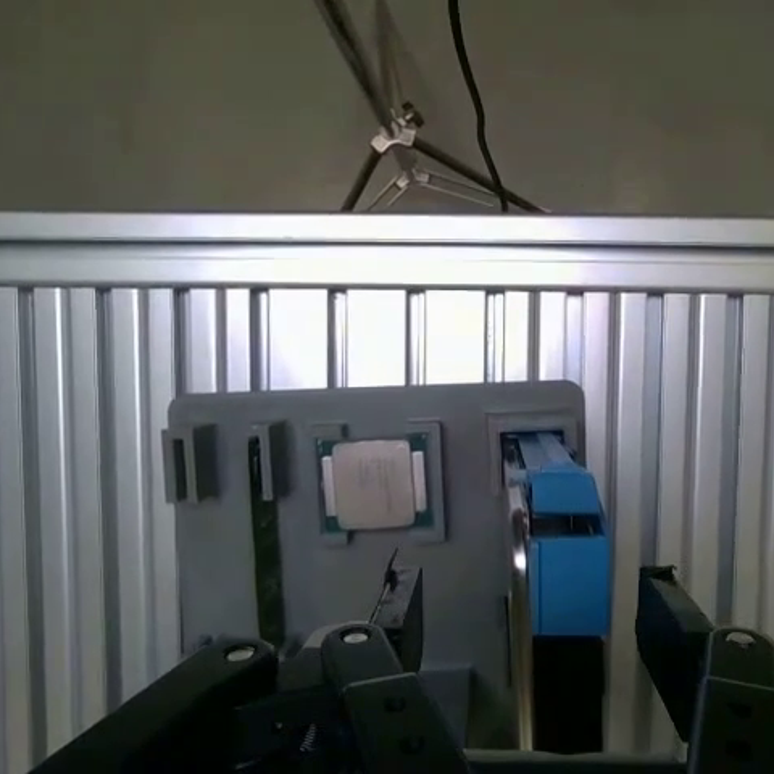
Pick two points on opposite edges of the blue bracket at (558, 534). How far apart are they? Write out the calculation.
True size ≈ 2.0 cm
Opposite edges: (531, 537), (605, 530)
Size in the image = √((605 - 531)² + (537 - 530)²) = 74 px
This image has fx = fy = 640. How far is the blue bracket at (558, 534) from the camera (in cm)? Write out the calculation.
Distance = focal length × true size / size in the image = 640 × 2.0 / 74 = 17.3 cm
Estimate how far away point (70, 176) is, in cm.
111.0
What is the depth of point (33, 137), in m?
1.111
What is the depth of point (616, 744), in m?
0.327
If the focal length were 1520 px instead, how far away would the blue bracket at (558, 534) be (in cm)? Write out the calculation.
Distance = focal length × true size / size in the image = 1520 × 2.0 / 74 = 41.1 cm
